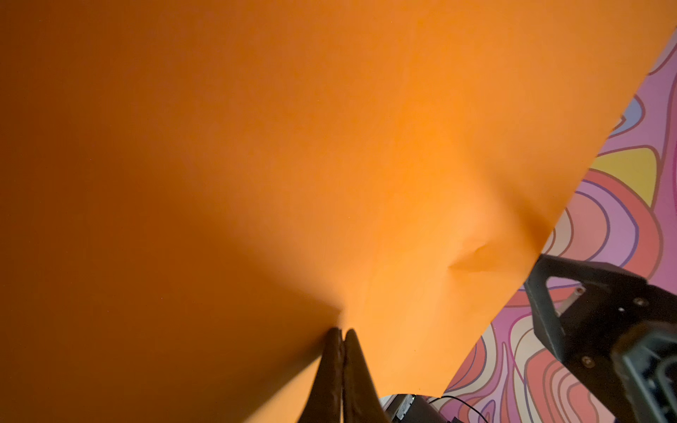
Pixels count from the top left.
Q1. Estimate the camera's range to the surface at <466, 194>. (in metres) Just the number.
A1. 0.10

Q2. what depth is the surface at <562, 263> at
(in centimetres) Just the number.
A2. 13

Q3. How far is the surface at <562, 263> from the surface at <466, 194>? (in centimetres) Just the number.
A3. 9

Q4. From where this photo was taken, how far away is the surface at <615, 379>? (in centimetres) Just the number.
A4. 14

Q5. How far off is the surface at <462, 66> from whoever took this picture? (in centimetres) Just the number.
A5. 7

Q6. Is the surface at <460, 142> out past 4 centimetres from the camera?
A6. yes

